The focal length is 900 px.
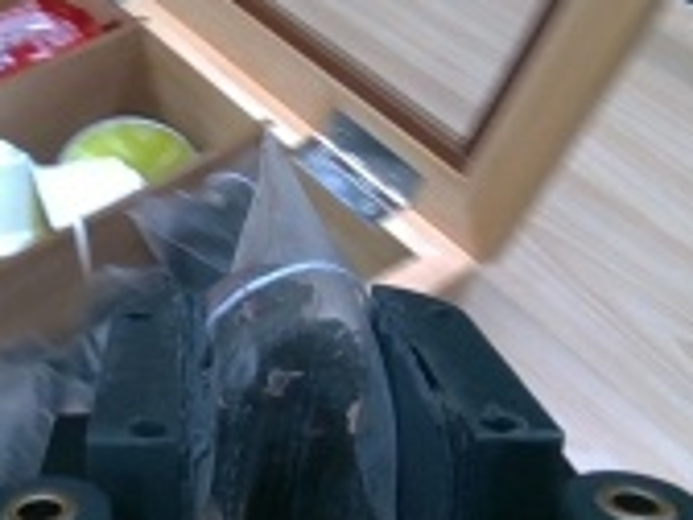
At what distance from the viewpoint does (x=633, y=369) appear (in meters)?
0.329

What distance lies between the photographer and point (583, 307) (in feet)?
1.131

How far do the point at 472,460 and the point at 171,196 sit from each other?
19.6 centimetres

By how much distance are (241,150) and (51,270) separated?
0.069 m

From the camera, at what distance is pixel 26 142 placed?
0.984 ft

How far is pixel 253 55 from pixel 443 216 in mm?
87

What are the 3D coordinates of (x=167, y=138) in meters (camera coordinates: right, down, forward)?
(-0.062, -0.041, 0.302)

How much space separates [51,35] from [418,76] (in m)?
0.144

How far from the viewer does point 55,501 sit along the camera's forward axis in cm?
6.7

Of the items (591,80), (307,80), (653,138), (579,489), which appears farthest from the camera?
(653,138)

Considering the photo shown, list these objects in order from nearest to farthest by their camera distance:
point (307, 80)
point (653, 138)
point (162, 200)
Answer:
point (162, 200) → point (307, 80) → point (653, 138)

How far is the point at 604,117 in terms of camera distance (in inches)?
16.41

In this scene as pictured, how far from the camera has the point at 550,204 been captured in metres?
0.378

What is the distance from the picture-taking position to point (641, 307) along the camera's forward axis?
0.348 meters

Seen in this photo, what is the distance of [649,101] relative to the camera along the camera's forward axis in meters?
0.427

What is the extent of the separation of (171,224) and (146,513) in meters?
0.187

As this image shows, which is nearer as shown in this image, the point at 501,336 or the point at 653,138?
the point at 501,336

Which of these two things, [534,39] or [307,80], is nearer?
[534,39]

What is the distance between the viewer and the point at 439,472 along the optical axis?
0.080 metres

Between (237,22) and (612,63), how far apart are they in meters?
0.123

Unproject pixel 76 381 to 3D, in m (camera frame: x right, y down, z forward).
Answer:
(-0.076, 0.034, 0.244)

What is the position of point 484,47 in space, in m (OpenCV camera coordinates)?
(0.039, -0.062, 0.273)

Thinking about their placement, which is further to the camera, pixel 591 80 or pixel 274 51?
pixel 274 51
